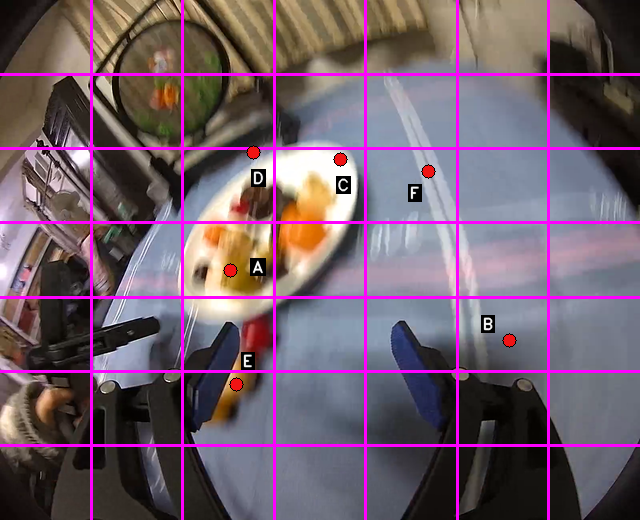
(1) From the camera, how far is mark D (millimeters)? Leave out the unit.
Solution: 507
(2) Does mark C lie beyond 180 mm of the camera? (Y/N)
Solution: Y
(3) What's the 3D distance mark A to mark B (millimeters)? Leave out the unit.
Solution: 241
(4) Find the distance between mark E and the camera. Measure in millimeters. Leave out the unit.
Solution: 180
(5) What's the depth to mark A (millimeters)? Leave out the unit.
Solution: 229
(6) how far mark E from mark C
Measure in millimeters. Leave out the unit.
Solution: 257
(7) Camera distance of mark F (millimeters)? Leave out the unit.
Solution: 229
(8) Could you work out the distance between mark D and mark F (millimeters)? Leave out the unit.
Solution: 411
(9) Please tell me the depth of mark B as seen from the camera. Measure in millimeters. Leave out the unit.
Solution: 117
